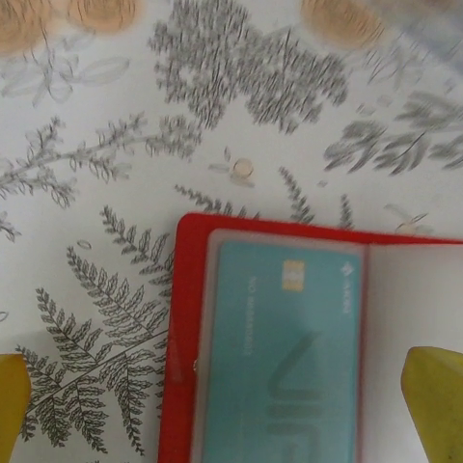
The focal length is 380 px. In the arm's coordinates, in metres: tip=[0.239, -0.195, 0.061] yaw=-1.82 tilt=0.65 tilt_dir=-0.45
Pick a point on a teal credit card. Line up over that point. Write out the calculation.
Teal credit card: pixel (285, 370)
Spot straight below the gripper: (198, 351)
Gap right in the picture ≈ 0.031 m
Gap up in the picture ≈ -0.007 m
Picture right, in the arm's axes = (cos(yaw), sin(yaw)) = (cos(-1.82), sin(-1.82)) = (-0.247, -0.969)
Picture up, in the arm's axes = (-sin(yaw), cos(yaw)) = (0.969, -0.247)
Move = gap right * picture right + gap up * picture up = 0.031 * (-0.247, -0.969) + (-0.007) * (0.969, -0.247) = (-0.014, -0.028) m
Target = tip + move = (0.239, -0.195) + (-0.014, -0.028) = (0.225, -0.223) m
Distance to move = sqrt((-0.014)^2 + (-0.028)^2) = 0.031 m
Lined up already (within 0.02 m)? 0.031 >= 0.02, so no
